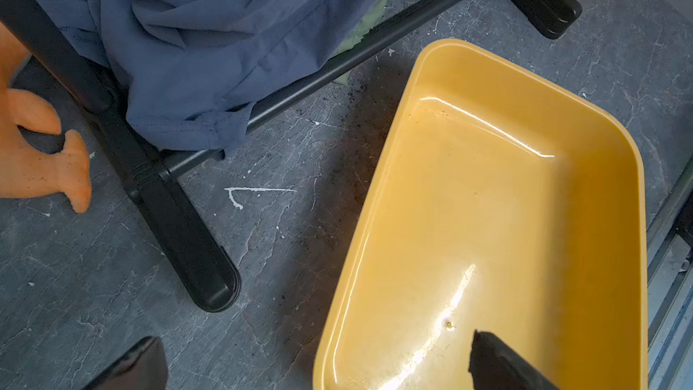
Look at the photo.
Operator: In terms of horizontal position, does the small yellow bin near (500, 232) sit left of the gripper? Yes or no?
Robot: No.
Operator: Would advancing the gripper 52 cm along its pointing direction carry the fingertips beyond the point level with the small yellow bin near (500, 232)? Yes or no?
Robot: Yes.
